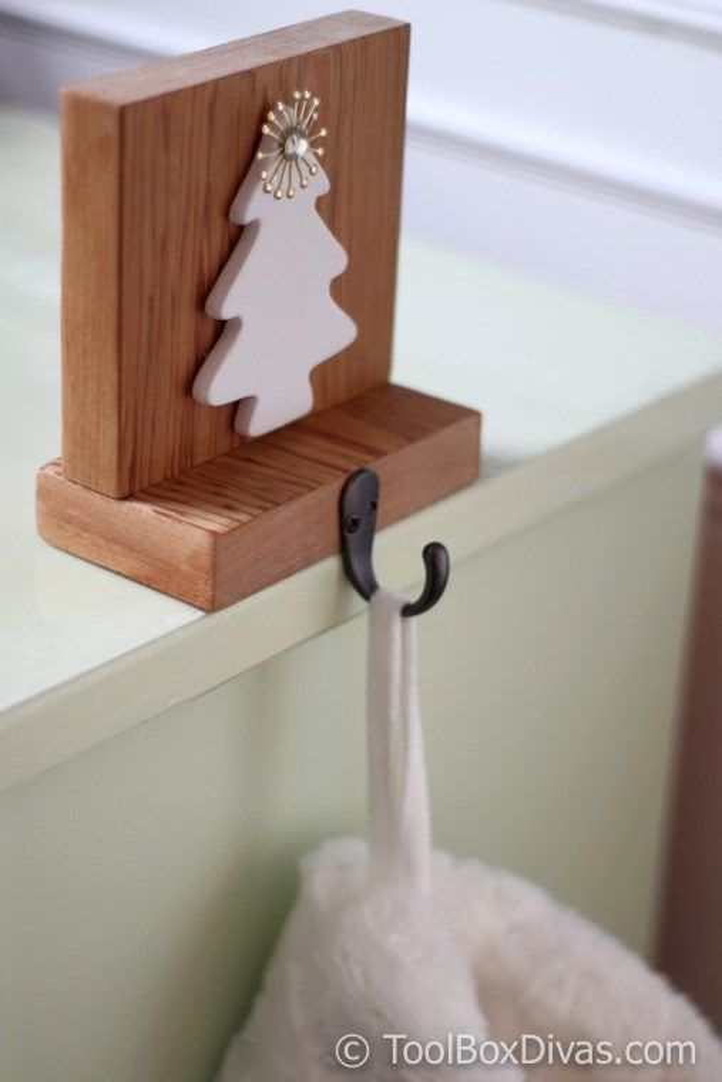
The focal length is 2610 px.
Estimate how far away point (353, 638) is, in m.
0.839
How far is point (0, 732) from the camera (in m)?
0.704
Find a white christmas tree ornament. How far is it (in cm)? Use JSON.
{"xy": [278, 281], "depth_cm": 77.2}
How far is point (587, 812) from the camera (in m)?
0.998
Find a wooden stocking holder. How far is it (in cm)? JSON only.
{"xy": [161, 332], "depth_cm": 74.6}
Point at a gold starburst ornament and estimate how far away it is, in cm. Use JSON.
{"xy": [291, 145], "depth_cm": 75.4}
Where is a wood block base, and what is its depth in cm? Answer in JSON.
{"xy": [264, 499], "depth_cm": 76.9}
